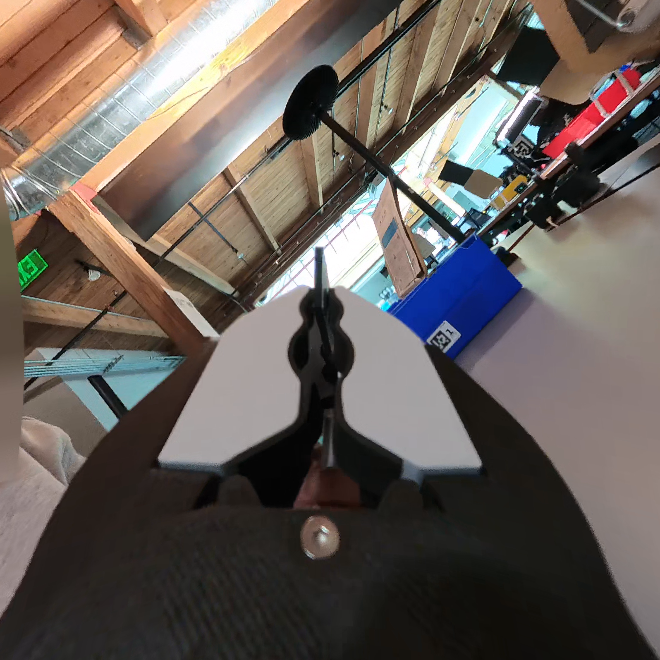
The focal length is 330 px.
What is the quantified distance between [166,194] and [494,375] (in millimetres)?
2583

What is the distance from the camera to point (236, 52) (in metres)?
2.241

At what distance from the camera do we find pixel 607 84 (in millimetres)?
1569

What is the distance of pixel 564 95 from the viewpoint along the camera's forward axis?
64.99 inches

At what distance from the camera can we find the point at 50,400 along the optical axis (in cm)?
380.4

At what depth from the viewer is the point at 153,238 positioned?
3.611m

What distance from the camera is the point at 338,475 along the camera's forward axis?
0.620 ft

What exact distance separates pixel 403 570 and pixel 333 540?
0.43 inches

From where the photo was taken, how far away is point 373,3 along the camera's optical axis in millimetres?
2355

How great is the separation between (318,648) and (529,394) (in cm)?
25.7

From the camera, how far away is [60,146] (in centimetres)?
170.1

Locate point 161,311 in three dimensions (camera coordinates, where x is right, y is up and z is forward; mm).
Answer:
(-1035, 130, 2008)

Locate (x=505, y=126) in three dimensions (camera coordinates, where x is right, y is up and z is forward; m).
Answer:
(1.038, 1.223, 1.918)

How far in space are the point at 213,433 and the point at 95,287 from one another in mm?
4643

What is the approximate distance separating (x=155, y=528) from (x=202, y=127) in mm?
2872

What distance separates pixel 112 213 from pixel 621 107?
305.0 centimetres

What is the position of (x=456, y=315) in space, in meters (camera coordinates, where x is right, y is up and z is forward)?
(0.175, 0.024, 0.469)

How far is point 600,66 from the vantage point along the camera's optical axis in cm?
28.1
